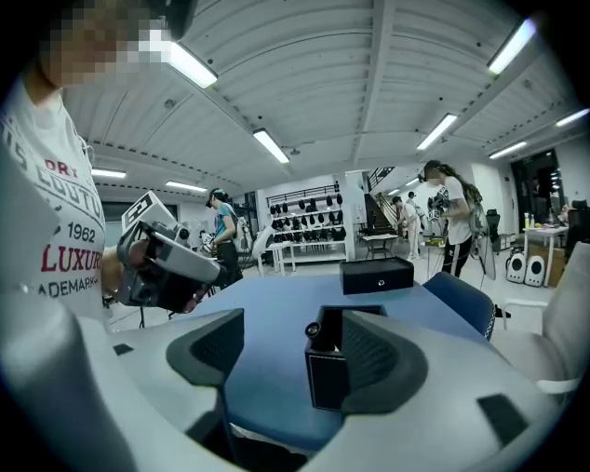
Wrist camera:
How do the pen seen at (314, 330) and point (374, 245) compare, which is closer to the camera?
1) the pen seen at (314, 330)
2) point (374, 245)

1)

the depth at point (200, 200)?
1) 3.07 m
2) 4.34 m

2)

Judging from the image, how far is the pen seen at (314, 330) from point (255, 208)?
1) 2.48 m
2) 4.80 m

2)

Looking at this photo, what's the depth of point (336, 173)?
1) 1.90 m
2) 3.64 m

2)

